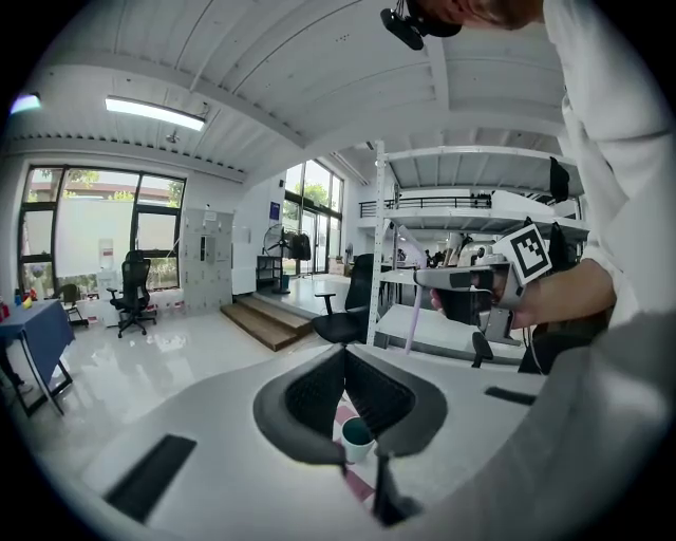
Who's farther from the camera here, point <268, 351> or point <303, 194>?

Point <303, 194>

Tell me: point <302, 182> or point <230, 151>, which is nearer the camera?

Point <230, 151>

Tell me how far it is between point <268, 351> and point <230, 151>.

3.22m

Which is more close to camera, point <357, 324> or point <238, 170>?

Point <357, 324>

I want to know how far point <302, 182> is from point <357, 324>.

4.88m

